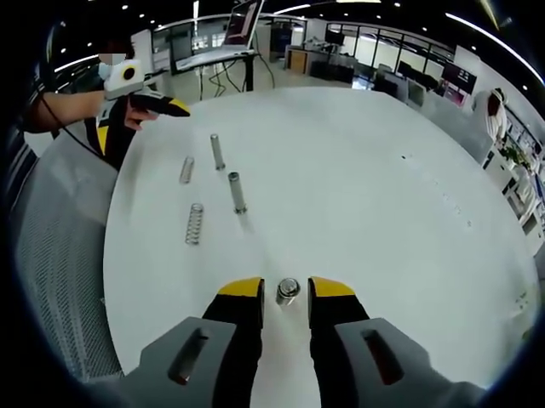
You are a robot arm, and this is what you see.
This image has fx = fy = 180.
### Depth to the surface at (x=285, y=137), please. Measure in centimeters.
34 cm

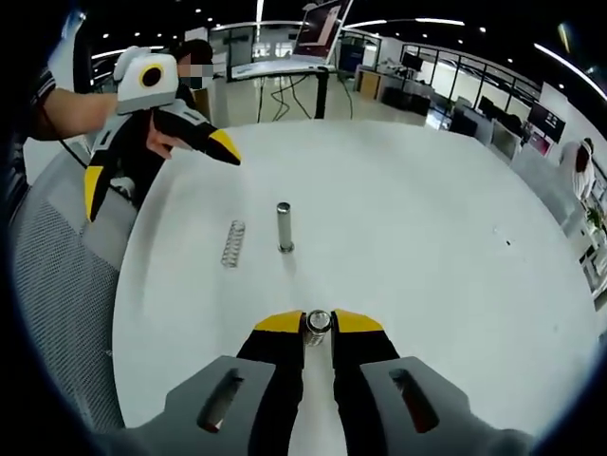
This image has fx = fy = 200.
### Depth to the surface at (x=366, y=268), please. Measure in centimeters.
19 cm

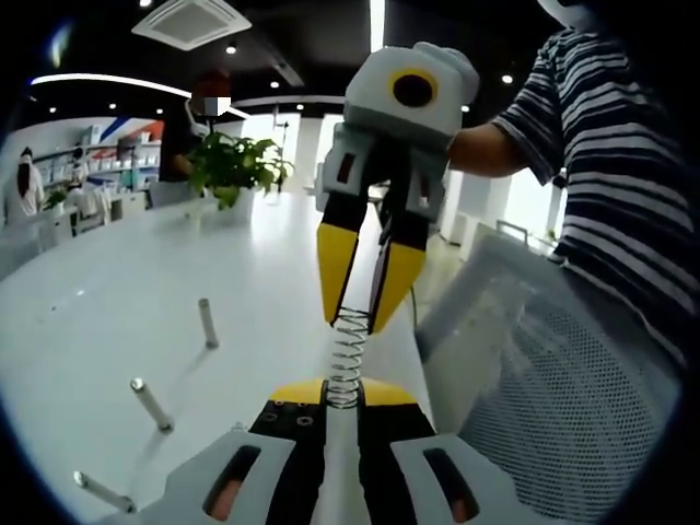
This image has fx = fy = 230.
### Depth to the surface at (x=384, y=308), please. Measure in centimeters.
11 cm

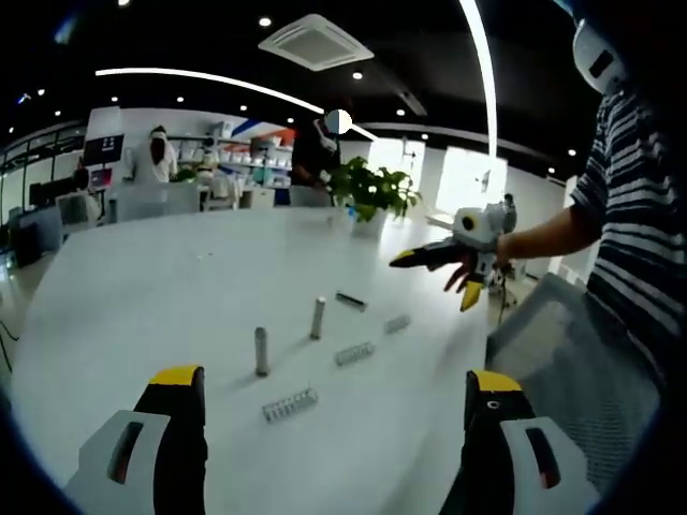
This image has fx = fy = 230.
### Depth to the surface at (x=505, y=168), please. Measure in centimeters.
348 cm

